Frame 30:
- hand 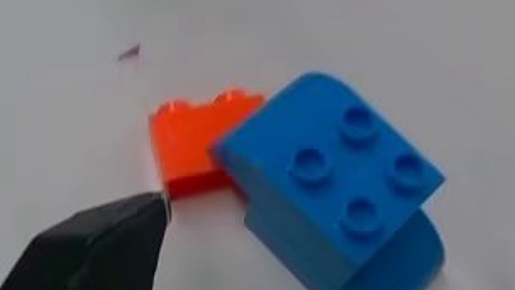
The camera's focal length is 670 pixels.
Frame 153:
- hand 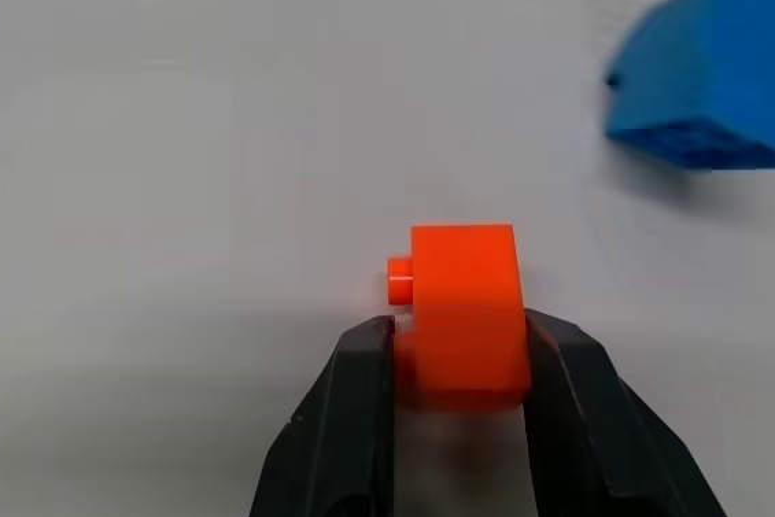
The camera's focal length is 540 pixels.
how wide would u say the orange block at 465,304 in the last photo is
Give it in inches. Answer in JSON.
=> {"estimate_in": 0.7}
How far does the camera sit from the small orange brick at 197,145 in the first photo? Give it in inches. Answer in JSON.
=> {"estimate_in": 7.0}
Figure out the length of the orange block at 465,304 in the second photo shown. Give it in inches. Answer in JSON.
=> {"estimate_in": 1.2}
